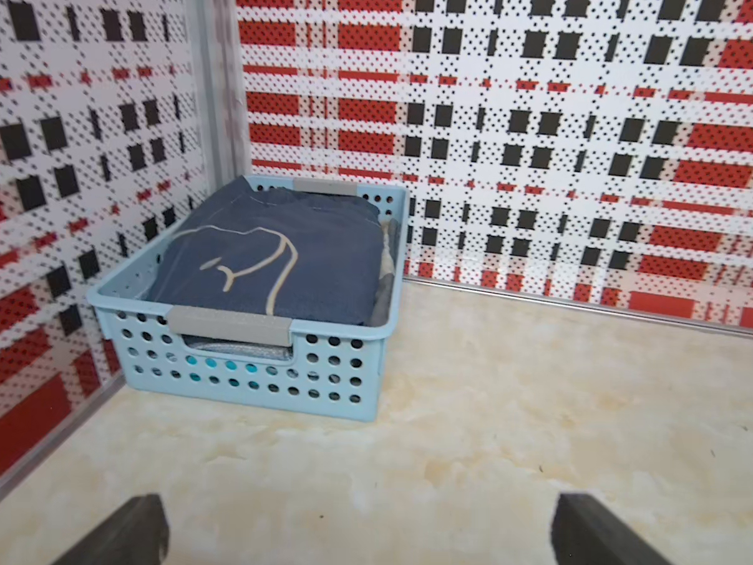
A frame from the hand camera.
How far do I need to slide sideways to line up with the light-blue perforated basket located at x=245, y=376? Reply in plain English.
Looks like 3.1 inches left.
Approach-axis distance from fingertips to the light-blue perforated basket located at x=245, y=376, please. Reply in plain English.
About 6.9 inches, forward only.
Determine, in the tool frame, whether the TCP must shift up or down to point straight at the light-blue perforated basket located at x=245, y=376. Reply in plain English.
The gripper should go down.
